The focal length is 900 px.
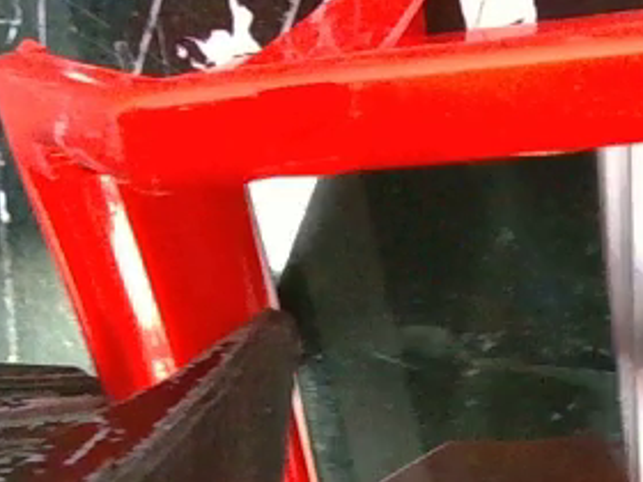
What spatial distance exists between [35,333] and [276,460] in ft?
0.250

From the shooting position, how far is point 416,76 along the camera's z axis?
8.1cm

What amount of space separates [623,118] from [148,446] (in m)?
0.056

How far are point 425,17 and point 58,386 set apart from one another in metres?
0.083

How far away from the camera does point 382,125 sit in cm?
8.2

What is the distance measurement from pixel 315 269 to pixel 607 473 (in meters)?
0.059

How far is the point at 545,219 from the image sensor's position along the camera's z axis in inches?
4.88

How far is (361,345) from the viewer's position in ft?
0.462

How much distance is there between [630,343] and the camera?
5.40 inches

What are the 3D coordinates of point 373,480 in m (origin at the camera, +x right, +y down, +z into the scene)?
(0.009, 0.040, 0.150)

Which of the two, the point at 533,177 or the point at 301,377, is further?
the point at 301,377

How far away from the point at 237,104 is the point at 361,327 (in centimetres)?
6.2

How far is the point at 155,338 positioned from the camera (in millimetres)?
131

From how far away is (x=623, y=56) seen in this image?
0.076m

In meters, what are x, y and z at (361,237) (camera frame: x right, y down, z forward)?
(0.006, -0.001, 0.131)

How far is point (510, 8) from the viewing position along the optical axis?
0.151 metres

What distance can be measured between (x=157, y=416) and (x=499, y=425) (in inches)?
2.44

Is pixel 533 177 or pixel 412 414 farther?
pixel 412 414

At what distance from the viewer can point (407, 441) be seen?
147 mm

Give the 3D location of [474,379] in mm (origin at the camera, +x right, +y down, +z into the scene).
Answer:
(24, 22, 140)
